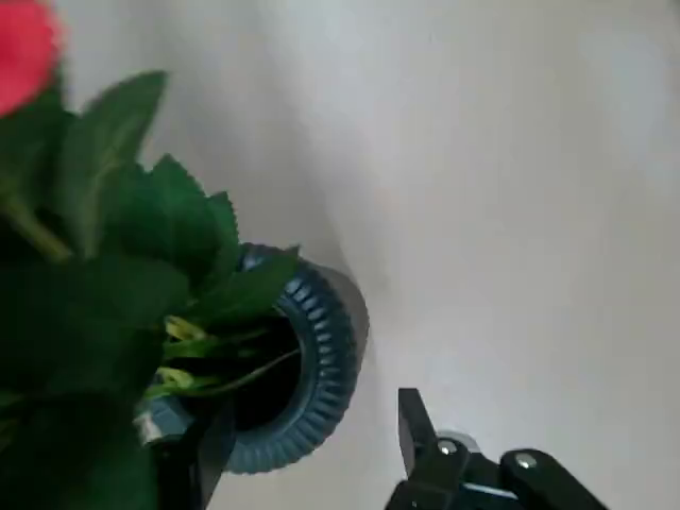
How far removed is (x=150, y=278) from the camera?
11.5 centimetres

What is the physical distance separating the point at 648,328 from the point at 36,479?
1.326 ft

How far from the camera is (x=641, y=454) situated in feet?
1.079

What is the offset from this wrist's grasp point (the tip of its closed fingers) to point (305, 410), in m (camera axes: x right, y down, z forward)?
(-0.007, 0.010, 0.018)

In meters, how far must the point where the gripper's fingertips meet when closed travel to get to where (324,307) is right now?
0.039

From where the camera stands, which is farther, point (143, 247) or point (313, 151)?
point (313, 151)

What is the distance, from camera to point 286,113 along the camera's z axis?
37.4 cm

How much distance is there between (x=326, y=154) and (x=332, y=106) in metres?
0.044

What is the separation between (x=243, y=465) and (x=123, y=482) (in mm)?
94

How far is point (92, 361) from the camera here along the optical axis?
3.95 inches

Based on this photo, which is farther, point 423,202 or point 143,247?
point 423,202

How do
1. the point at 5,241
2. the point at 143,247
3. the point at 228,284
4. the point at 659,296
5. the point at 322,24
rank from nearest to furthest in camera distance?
the point at 5,241 → the point at 143,247 → the point at 228,284 → the point at 659,296 → the point at 322,24

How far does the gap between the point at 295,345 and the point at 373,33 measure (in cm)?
30.7

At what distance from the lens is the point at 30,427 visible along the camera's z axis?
8.8 centimetres

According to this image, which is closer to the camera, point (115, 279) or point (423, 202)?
point (115, 279)

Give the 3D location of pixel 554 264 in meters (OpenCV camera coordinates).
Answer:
(0.180, 0.006, 0.346)

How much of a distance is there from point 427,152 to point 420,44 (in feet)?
0.325

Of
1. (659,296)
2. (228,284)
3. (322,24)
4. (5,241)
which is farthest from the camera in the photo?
(322,24)

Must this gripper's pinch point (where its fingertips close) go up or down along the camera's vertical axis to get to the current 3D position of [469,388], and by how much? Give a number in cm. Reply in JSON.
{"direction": "down", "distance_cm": 5.6}

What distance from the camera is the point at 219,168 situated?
375 millimetres

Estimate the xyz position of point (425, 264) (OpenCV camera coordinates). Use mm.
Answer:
(72, 6, 354)

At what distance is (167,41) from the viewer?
0.389 m

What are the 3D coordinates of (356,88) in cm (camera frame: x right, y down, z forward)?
(1.4, -15.1, 36.9)

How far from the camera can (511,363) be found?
1.124 ft

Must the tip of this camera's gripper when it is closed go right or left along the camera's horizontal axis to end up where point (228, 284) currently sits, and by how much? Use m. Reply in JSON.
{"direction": "left", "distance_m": 0.033}

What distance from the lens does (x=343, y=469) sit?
346 millimetres

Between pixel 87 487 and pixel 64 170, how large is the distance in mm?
76
